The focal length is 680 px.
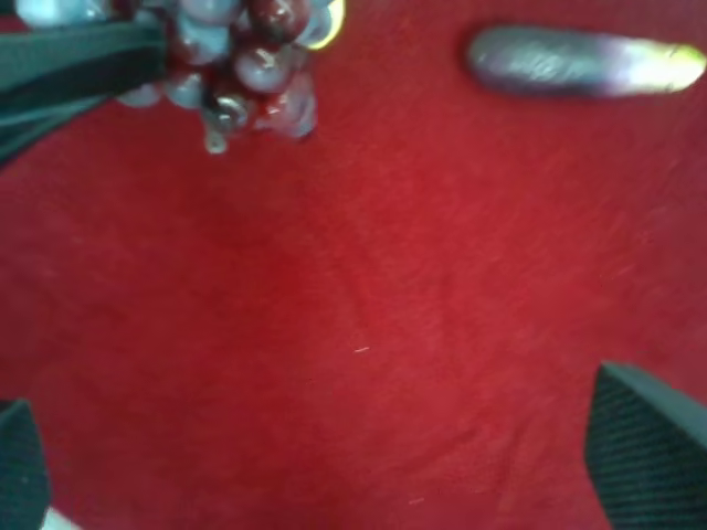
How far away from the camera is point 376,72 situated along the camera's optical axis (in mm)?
479

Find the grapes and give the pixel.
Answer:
[239, 66]

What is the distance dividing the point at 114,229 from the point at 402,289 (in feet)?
0.679

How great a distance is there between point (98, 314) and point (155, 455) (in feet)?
0.345

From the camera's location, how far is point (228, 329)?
1.535 feet

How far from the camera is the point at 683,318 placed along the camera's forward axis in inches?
17.69

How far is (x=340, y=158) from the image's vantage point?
1.555 ft

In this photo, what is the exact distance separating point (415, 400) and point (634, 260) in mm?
173

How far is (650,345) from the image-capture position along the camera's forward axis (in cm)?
44.9

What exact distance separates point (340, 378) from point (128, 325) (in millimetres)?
152

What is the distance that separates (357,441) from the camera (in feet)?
1.492

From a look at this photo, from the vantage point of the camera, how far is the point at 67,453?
0.468 metres

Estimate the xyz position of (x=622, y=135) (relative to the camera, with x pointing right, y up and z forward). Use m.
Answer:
(0.179, 0.098, 0.466)

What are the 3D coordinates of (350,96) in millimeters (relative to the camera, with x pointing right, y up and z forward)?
(-6, 128, 478)

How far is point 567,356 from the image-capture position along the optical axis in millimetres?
451
